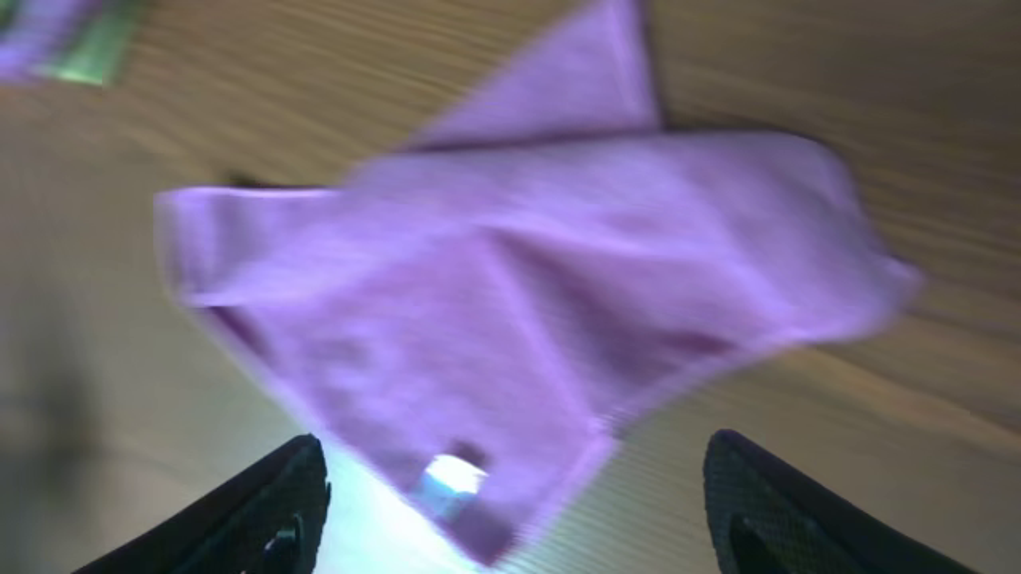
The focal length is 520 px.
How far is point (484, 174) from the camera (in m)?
0.261
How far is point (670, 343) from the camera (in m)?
0.243
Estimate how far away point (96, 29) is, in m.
0.311
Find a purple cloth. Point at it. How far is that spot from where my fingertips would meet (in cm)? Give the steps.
Where the fingertips would meet: pixel (504, 475), depth ~ 9.5 cm
Purple cloth: pixel (568, 257), depth ~ 25.3 cm
Ahead = object depth - fingertip depth = 25.3 - 9.5 = 15.8 cm
Right of the fingertips ~ 3.1 cm
Down from the fingertips ~ -4.8 cm
Total distance = sqrt(ahead**2 + right**2 + down**2) = sqrt(15.8**2 + 3.1**2 + (-4.8)**2) = 16.8 cm
